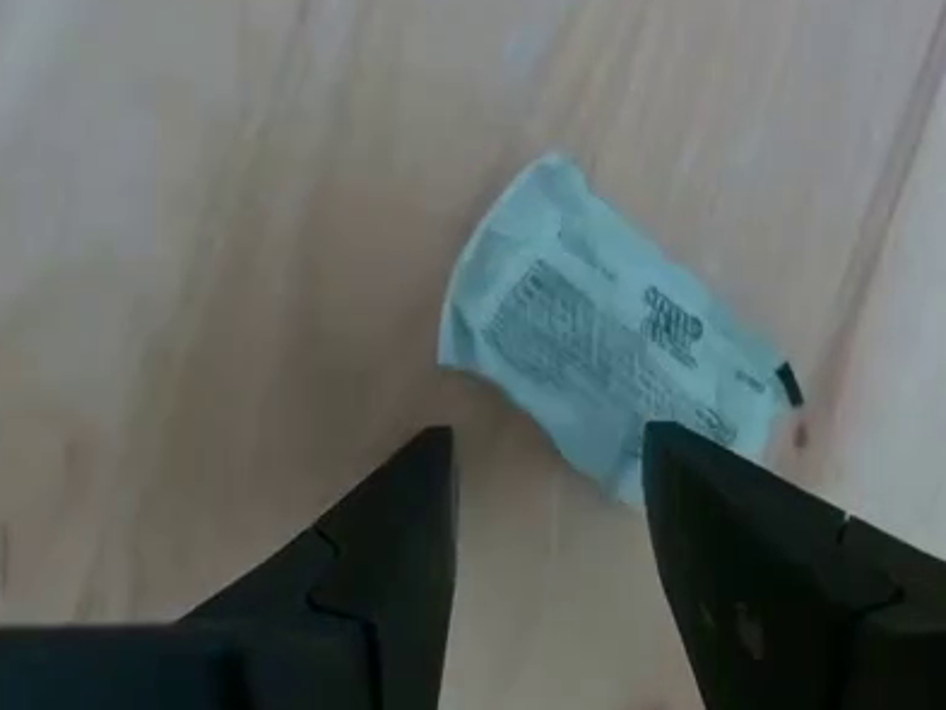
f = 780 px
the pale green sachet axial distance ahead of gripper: 1.2 cm
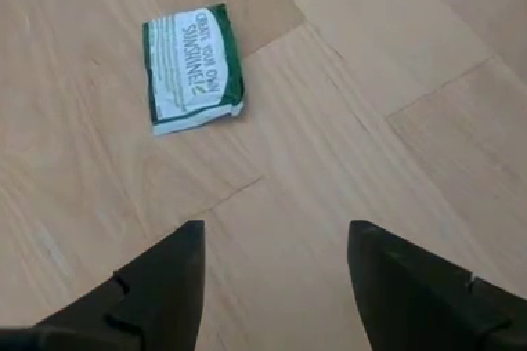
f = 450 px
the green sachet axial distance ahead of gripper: 7.9 cm
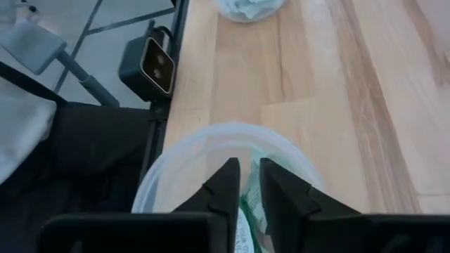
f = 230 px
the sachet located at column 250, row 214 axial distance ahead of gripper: 2.2 cm
